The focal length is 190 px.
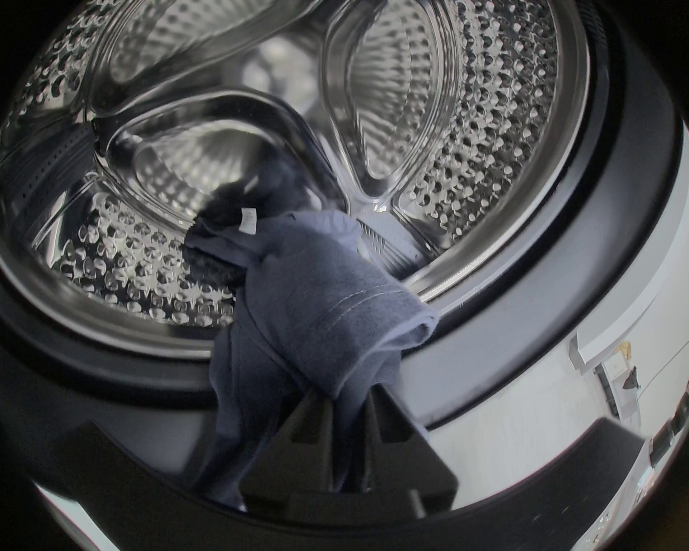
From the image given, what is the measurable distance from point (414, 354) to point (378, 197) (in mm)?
282

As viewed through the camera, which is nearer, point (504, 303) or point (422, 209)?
point (504, 303)

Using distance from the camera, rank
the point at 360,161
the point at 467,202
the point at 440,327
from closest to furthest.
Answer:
the point at 440,327
the point at 467,202
the point at 360,161

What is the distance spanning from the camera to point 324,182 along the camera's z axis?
0.899 feet

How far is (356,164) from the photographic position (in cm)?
26.4

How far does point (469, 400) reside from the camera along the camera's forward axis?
0.265 feet

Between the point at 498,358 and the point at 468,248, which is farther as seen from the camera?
the point at 468,248

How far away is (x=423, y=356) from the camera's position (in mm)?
109

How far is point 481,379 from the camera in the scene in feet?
0.279

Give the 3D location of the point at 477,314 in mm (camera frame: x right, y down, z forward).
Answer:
(91, 27, 110)

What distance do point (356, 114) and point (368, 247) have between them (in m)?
0.195

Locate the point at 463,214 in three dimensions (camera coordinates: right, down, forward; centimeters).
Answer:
(16.7, -8.5, 22.6)

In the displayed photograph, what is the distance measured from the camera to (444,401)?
8.6 centimetres

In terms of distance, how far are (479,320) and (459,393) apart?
5.0 cm

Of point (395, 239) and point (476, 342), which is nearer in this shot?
point (476, 342)

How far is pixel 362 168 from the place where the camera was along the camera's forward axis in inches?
10.82

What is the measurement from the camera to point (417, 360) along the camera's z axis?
108mm

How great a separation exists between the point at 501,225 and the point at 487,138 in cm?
18.0

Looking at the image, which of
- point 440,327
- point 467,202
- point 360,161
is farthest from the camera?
point 360,161

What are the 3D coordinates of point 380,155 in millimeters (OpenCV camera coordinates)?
(60, -197, 273)

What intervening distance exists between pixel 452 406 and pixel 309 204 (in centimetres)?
31.1

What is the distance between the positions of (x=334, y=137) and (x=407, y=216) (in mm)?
167

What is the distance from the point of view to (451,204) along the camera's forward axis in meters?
0.239
